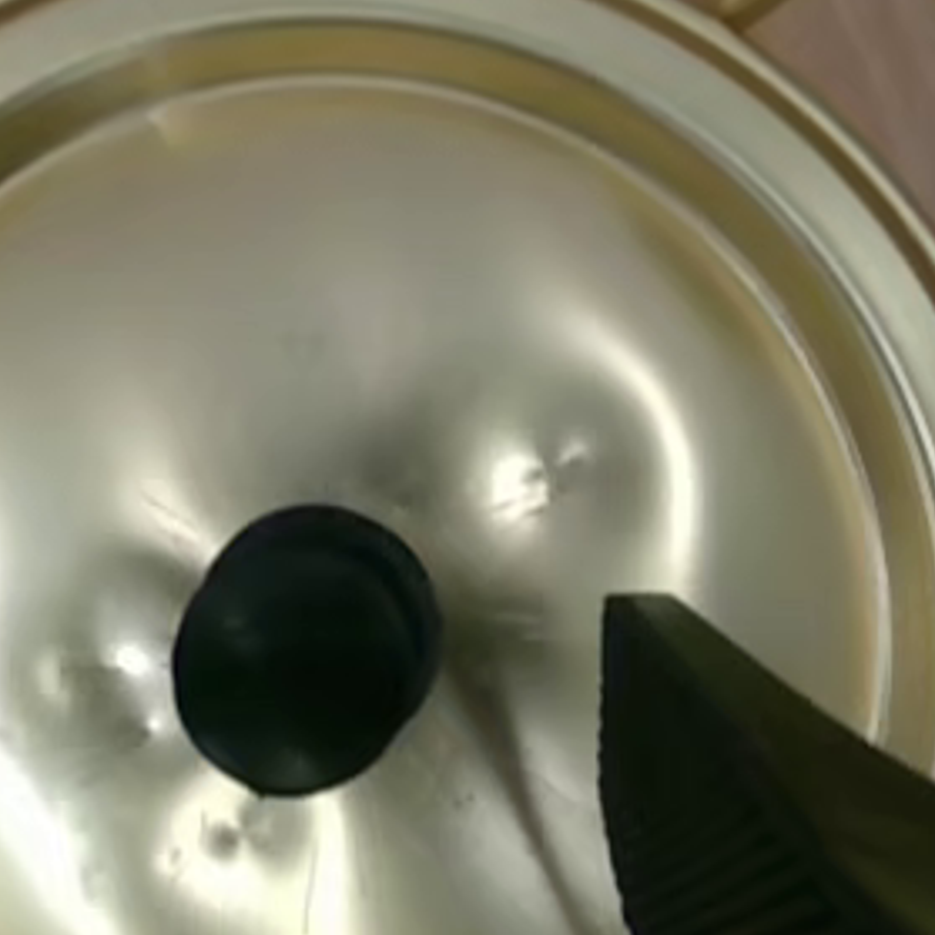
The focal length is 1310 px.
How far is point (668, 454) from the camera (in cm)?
15.3
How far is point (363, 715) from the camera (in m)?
0.127
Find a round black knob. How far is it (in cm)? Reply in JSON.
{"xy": [306, 648], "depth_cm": 12.7}
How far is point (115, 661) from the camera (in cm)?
15.0
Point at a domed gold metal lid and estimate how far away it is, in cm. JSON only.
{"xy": [313, 283], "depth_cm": 15.7}
